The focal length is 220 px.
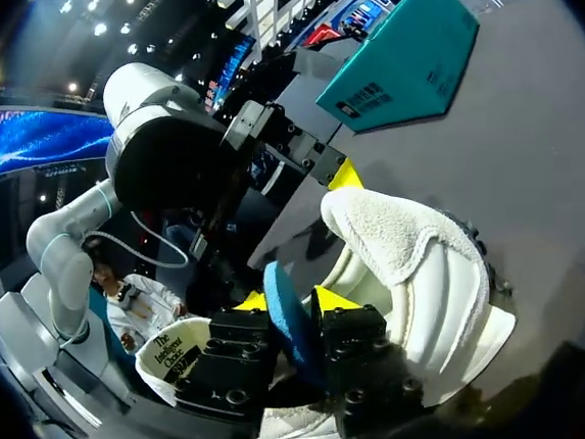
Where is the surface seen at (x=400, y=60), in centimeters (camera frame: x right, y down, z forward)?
(13.5, -19.7, 19.1)

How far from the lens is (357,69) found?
26.3 centimetres

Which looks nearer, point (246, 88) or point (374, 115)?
point (374, 115)

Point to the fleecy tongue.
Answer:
(405, 246)

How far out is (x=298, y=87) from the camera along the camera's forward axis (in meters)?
2.233

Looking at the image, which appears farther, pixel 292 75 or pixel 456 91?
pixel 292 75

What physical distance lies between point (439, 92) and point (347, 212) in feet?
0.904

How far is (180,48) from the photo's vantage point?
383.6 centimetres

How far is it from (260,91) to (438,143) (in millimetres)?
2605

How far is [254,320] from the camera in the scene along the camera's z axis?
0.272 feet

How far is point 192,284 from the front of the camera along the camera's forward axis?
8.855 ft

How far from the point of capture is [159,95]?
14.3 cm

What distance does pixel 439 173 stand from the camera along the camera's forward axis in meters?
0.192

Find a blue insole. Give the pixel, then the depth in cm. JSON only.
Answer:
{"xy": [285, 316], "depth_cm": 8.7}

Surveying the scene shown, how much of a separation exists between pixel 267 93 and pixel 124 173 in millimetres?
2703

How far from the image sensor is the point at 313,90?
226.3 centimetres

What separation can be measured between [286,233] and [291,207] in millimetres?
151

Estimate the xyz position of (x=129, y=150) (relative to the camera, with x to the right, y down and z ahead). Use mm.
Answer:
(-86, -35, 86)

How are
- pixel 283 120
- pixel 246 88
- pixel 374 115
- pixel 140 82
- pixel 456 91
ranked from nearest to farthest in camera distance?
pixel 283 120, pixel 140 82, pixel 456 91, pixel 374 115, pixel 246 88
